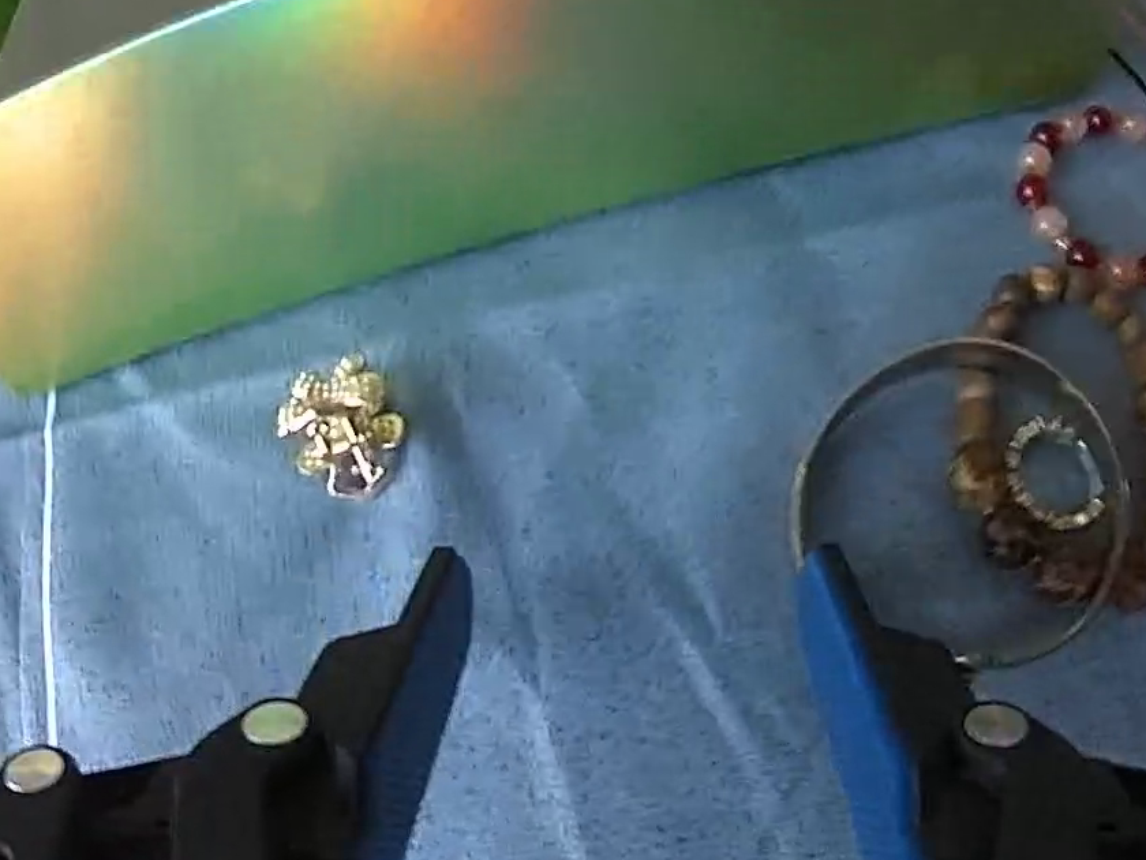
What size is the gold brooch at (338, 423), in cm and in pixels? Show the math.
Physical span ≈ 2.5 cm
Edges: (312, 371), (373, 492)
Span in the image = √((373 − 312)² + (492 − 371)²) = 136 px
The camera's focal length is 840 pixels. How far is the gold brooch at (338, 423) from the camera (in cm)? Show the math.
Depth = focal length × physical span / span in the image = 840 × 2.5 / 136 = 15.4 cm
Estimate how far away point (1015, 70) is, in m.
0.175
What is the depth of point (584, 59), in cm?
13.7
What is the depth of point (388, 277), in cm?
16.9
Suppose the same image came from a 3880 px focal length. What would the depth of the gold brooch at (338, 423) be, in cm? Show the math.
Depth = focal length × physical span / span in the image = 3880 × 2.5 / 136 = 71.3 cm
